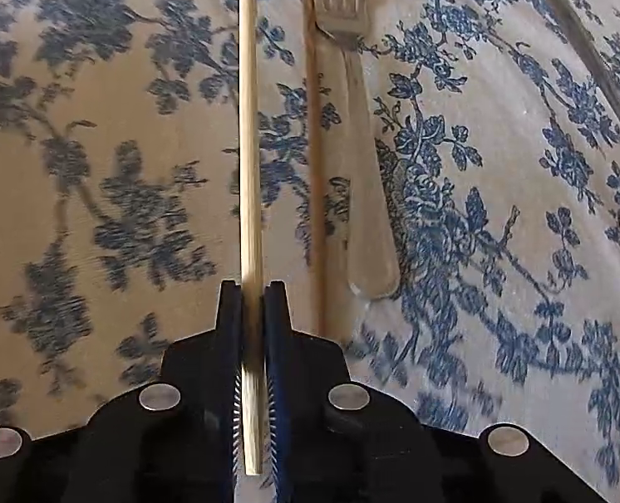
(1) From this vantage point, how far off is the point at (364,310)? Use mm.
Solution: Depth: 178 mm.
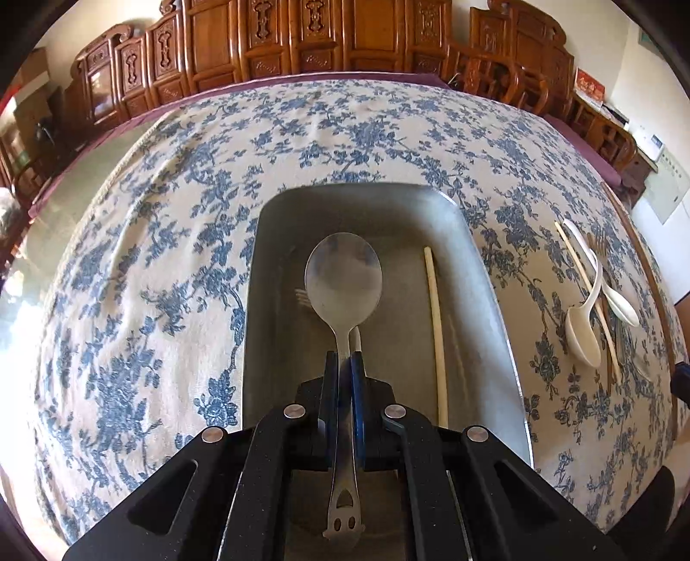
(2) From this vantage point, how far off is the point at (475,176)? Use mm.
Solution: Depth: 259 mm.
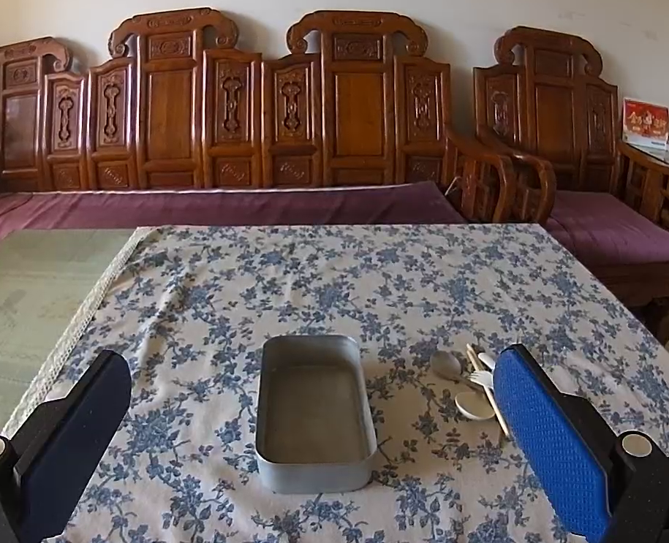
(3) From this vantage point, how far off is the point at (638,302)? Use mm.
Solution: Depth: 1245 mm.
